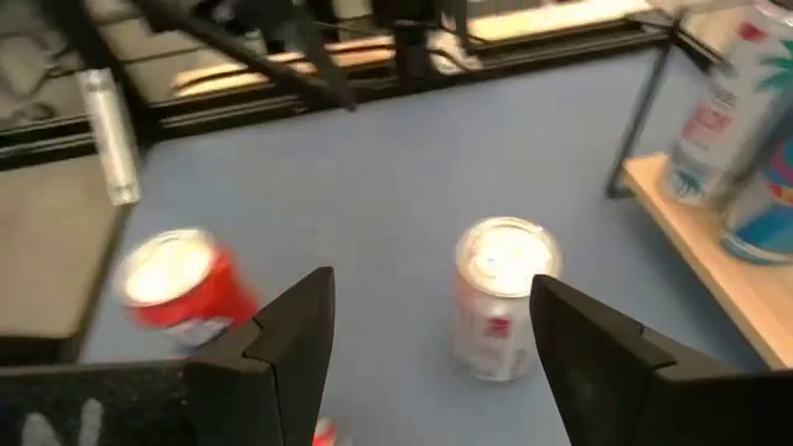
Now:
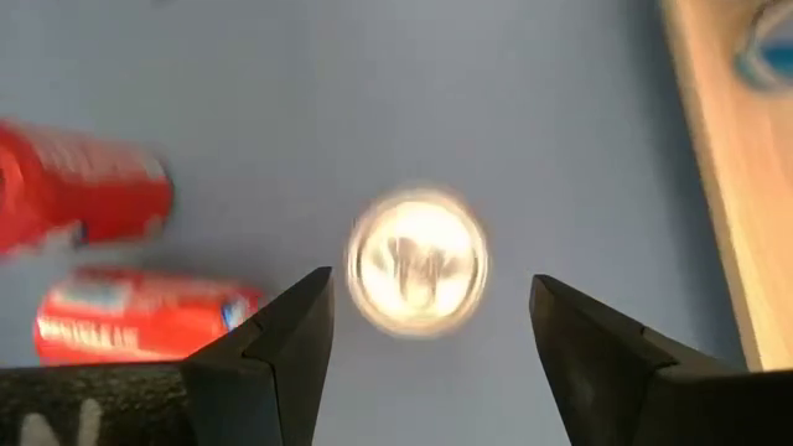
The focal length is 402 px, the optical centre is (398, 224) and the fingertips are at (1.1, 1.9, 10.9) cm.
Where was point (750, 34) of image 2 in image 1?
[724, 227]
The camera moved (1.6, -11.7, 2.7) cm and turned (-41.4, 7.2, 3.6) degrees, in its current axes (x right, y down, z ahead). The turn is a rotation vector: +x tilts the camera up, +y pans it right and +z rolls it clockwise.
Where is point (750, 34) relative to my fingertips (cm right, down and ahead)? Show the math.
In image 1: (724, 227)
Lens distortion: small
Without the rotation = (724, 227) rotated by (41.4, -7.2, -3.6) degrees = (724, -133)
Parallax in y = -133 - 34 = -167 px
Pixels from centre = -133 - 224 = -357 px
Depth = (focal length * move down - pixels from centre * move ahead) / parallax = (402 * (-11.7) - (-357) * 2.7) / (-167) = (-4703.4 - (-963.9)) / (-167) = -3739.5 / (-167) = 22.4 cm
Right of the camera ~ 19.8 cm
Down from the camera ~ -10.7 cm
Offset = (right, down, depth) - fingertips = (19.8, -10.7, 22.4) - (1.1, 1.9, 10.9) = (18.7, -12.6, 11.5) cm
Is that point where the fingertips would close? no
